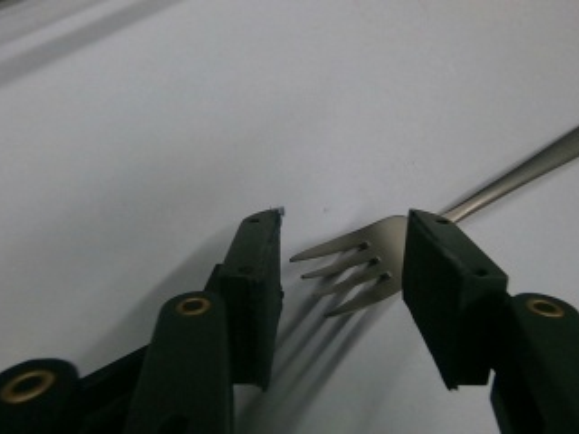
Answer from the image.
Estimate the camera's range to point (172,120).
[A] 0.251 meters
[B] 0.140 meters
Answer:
B
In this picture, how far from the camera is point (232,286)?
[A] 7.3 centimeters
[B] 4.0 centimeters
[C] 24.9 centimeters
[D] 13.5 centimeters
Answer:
A
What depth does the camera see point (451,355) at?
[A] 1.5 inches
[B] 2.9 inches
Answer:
B
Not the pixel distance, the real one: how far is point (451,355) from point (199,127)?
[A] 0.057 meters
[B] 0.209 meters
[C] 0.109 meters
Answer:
C
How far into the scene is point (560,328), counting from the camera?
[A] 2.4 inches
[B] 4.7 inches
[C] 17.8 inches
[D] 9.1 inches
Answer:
A
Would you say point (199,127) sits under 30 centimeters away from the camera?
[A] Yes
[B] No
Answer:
A
